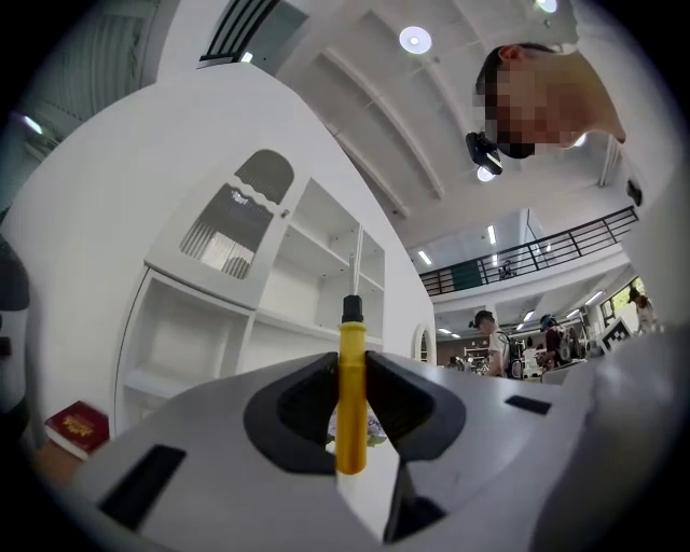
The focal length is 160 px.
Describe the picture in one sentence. A gripper with black fingertips holds a yellow-handled screwdriver in front of a white cabinet with shelves, while a person wearing a head-mounted device stands close by and others are in the background of a large white room.
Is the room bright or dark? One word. Bright
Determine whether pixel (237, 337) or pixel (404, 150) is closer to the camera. pixel (237, 337)
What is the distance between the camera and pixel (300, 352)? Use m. 0.741 metres
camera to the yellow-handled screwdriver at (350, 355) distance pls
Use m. 0.099 metres
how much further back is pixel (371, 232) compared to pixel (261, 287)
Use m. 1.158 metres
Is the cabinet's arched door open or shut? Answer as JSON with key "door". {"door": "shut"}
